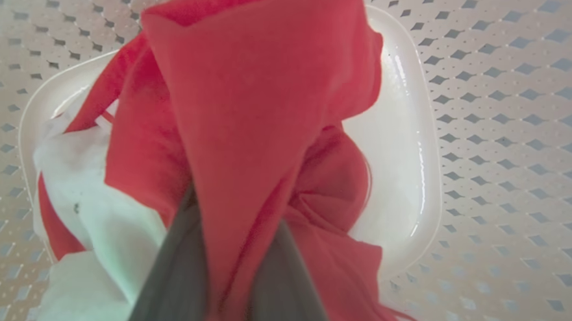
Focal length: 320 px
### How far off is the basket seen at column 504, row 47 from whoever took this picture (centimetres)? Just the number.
18.2

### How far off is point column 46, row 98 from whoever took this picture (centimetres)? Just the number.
15.7

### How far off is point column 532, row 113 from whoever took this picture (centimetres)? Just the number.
18.3

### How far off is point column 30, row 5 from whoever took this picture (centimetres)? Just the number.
10.3

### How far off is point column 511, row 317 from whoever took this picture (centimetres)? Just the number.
19.3

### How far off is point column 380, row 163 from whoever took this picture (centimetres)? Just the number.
24.3

